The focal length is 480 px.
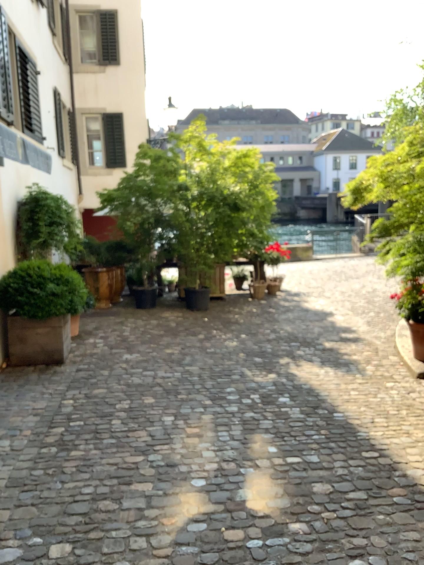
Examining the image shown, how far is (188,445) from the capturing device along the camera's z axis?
3.24m

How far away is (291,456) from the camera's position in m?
3.07

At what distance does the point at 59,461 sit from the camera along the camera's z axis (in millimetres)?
3016

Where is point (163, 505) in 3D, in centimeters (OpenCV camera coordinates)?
(-26, 119, 254)

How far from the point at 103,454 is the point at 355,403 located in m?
2.12

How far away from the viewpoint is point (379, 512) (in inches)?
97.5

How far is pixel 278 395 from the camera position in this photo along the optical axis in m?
4.23

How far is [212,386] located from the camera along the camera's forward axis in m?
4.47

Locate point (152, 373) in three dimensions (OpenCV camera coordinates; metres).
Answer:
(-0.62, 0.94, 4.87)

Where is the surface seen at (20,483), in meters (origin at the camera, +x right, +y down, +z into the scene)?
(-1.12, 1.18, 2.78)

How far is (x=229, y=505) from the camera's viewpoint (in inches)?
99.7

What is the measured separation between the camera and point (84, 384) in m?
4.50

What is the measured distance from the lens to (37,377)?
15.4ft

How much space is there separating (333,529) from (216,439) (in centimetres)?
116

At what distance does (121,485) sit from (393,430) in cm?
199
